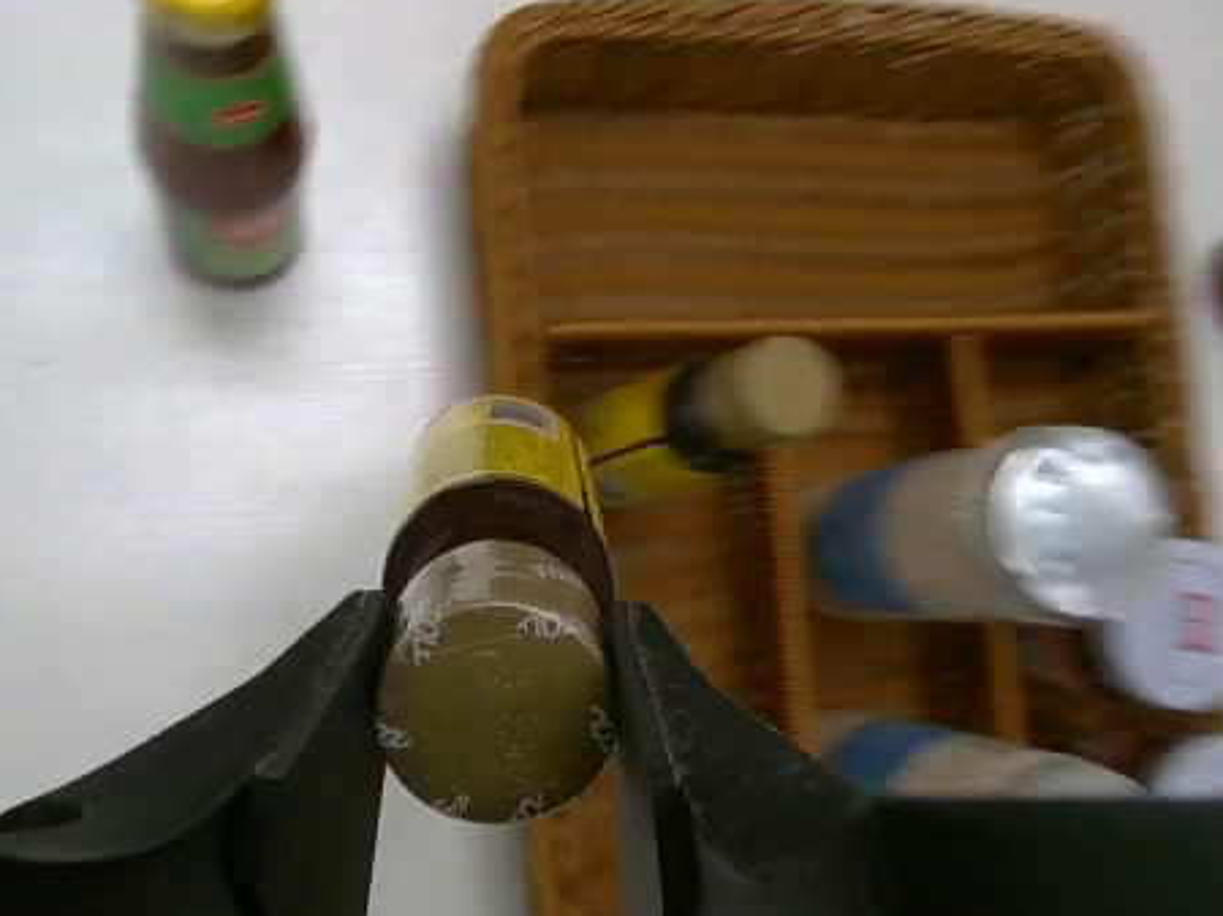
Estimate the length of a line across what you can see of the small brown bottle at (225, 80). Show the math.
True size ~ 3.8 cm
Endpoints: (140, 88), (286, 75)
Size in pixels = sqrt((286 - 140)**2 + (88 - 75)**2) = 147 px
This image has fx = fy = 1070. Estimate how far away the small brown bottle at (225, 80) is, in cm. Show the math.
Depth = focal length * true size / size in pixels = 1070 * 3.8 / 147 = 27.7 cm
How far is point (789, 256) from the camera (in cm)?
46.3
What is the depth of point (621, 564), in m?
0.433
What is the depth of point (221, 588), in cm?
40.2
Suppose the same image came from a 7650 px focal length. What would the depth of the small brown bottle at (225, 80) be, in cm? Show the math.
Depth = focal length * true size / size in pixels = 7650 * 3.8 / 147 = 197.8 cm
